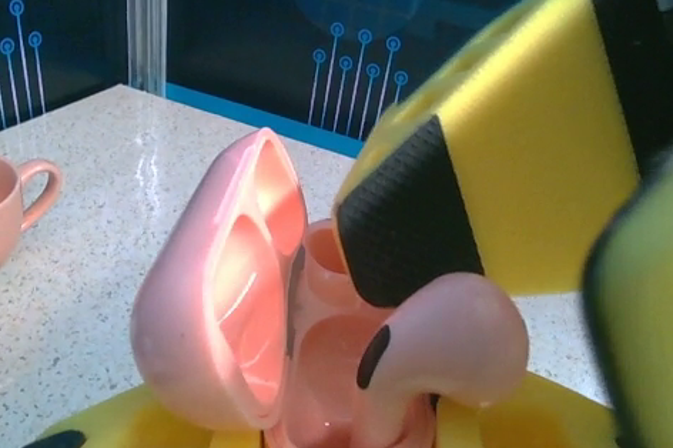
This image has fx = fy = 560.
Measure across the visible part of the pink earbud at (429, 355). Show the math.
Actual size ≈ 2.1 cm
Endpoints: (358, 386), (519, 316)
Apparent size = √((519 - 358)² + (386 - 316)²) = 176 px
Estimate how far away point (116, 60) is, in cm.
75.5
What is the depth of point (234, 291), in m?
0.07
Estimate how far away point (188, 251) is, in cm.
6.2
